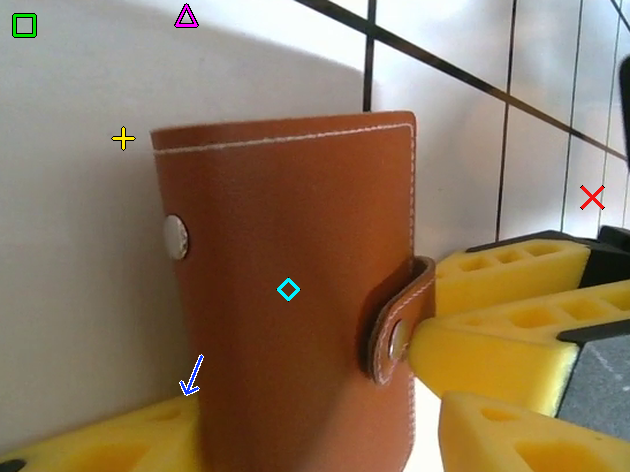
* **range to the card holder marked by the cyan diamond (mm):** 78
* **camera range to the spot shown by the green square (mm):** 68
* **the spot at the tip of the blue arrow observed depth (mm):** 93
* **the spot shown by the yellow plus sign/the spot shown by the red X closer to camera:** spot shown by the yellow plus sign
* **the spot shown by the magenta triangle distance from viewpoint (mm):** 86
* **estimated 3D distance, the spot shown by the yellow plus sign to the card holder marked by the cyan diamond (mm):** 39
